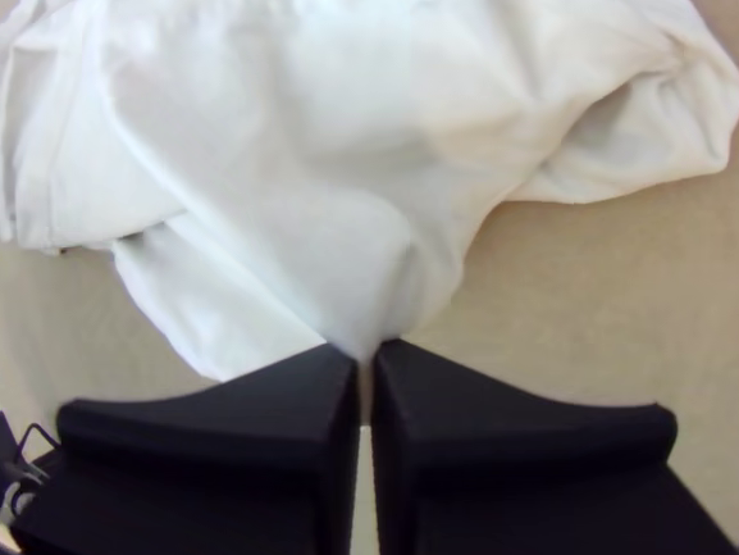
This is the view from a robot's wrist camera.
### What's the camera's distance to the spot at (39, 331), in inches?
Roughly 14 inches

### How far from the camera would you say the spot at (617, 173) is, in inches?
Roughly 5 inches

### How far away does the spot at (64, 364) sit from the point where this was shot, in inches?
Roughly 13 inches

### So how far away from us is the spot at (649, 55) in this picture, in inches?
Roughly 4 inches

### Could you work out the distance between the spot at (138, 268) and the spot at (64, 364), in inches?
Roughly 9 inches

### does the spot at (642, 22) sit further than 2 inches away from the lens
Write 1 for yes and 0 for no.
1

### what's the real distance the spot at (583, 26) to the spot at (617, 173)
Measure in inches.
Roughly 2 inches

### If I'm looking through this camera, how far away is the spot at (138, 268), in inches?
Roughly 8 inches

